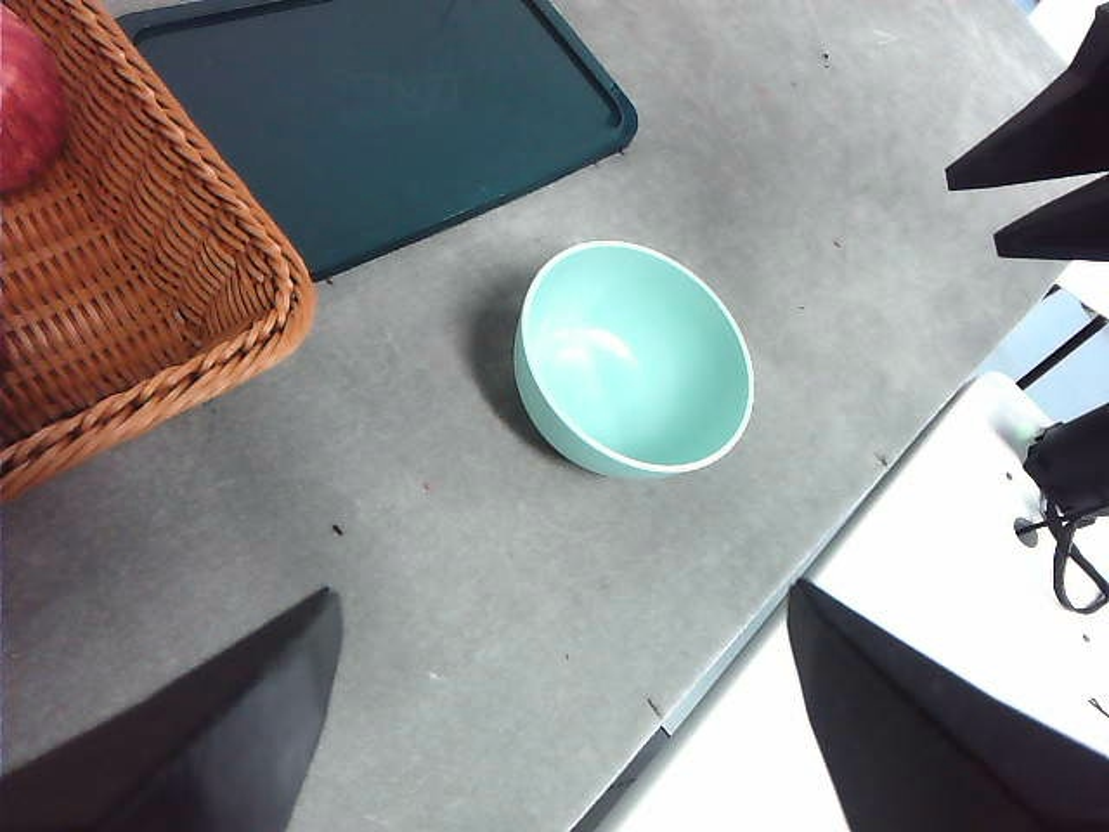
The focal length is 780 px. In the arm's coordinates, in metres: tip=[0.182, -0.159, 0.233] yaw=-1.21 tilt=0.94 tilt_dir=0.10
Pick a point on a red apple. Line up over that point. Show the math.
Red apple: pixel (32, 96)
Going straight down, the gripper lands at: (378, 769)
Gap right in the image ≈ -0.160 m
Gap up in the image ≈ 0.207 m
Image right, in the arm's axes = (cos(yaw), sin(yaw)) = (cos(-1.21), sin(-1.21)) = (0.353, -0.936)
Image up, in the arm's axes = (-sin(yaw), cos(yaw)) = (0.936, 0.353)
Move = gap right · image right + gap up · image up = -0.160 · (0.353, -0.936) + 0.207 · (0.936, 0.353) = (0.137, 0.223) m
Target = tip + move = (0.182, -0.159) + (0.137, 0.223) = (0.319, 0.064) m
Distance to move = √(0.137² + 0.223²) = 0.262 m
Already lined up (within 0.02 m)? 0.262 ≥ 0.02, so no
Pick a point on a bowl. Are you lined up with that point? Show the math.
Bowl: pixel (633, 359)
Going straight down, the gripper lands at: (378, 769)
Gap right in the image ≈ 0.110 m
Gap up in the image ≈ 0.206 m
Image right, in the arm's axes = (cos(yaw), sin(yaw)) = (cos(-1.21), sin(-1.21)) = (0.353, -0.936)
Image up, in the arm's axes = (-sin(yaw), cos(yaw)) = (0.936, 0.353)
Move = gap right · image right + gap up · image up = 0.110 · (0.353, -0.936) + 0.206 · (0.936, 0.353) = (0.232, -0.030) m
Target = tip + move = (0.182, -0.159) + (0.232, -0.030) = (0.414, -0.189) m
Distance to move = √(0.232² + (-0.030)²) = 0.234 m
Lined up (within 0.02 m)? 0.234 ≥ 0.02, so no
